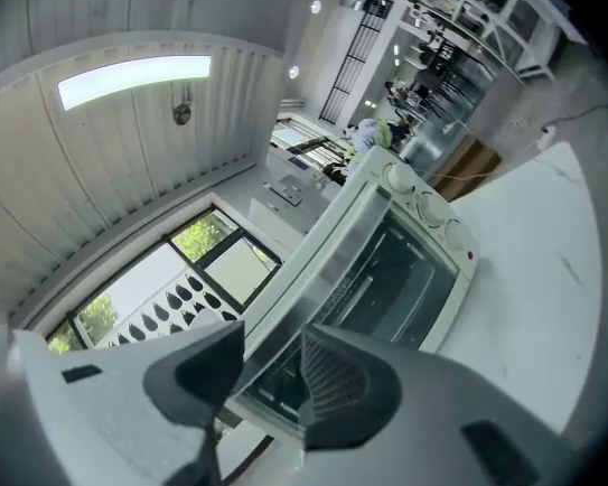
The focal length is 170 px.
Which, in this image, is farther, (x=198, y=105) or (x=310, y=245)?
(x=198, y=105)

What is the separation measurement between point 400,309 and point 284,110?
720.3 cm

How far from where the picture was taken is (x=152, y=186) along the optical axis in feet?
5.130

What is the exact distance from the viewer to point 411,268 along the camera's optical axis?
10.76 inches

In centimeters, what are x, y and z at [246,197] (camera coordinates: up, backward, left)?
(71.3, -248.6, 87.6)

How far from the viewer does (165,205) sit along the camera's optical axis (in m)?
1.735

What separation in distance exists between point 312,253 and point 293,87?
7.272m

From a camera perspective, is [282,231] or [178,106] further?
[282,231]

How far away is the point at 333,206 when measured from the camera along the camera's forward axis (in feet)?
0.693

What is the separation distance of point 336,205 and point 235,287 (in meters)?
2.120

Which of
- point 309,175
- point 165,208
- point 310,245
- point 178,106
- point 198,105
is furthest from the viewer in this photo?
point 309,175

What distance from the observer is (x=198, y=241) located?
2.108m

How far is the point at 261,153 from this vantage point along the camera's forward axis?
2.946m

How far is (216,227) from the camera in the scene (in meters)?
2.351

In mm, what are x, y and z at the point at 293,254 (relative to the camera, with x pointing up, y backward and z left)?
(-14, -196, 12)

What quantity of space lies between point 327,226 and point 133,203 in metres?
2.451

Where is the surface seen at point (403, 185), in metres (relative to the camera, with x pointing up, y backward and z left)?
(0.076, -0.213, -0.136)

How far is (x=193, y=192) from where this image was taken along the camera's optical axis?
6.818ft

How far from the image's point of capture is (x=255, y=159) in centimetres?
305.4

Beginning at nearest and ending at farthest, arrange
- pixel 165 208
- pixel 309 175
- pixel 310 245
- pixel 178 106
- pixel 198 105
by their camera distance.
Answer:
pixel 310 245
pixel 178 106
pixel 198 105
pixel 165 208
pixel 309 175

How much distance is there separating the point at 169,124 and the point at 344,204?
2.199 m

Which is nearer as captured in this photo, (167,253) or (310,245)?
(310,245)

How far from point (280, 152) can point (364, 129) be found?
12.732 feet
